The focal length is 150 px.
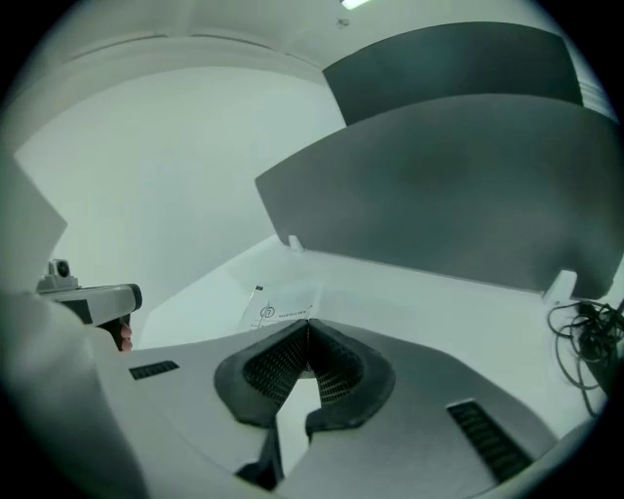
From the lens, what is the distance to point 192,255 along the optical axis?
77.6cm

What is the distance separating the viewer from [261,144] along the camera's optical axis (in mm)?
796

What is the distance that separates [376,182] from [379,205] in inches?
1.45

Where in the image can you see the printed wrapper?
(277, 310)

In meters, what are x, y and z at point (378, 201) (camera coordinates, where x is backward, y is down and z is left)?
(-0.219, -0.072, -0.111)

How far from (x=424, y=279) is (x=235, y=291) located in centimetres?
43.6

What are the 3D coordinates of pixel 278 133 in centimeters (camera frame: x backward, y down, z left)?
(-81.2, -73.7, 20.4)

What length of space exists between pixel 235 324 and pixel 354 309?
232 millimetres

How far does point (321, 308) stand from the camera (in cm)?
24.1

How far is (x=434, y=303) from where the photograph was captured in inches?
6.58

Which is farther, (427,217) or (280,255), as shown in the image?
(280,255)

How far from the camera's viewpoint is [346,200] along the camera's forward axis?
0.260m

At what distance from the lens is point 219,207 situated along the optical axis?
78.8cm

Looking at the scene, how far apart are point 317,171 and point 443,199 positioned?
0.216m

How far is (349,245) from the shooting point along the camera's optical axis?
0.318 meters

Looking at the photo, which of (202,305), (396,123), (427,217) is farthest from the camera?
(202,305)

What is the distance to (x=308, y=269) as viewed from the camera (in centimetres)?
35.7

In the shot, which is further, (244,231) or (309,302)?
(244,231)
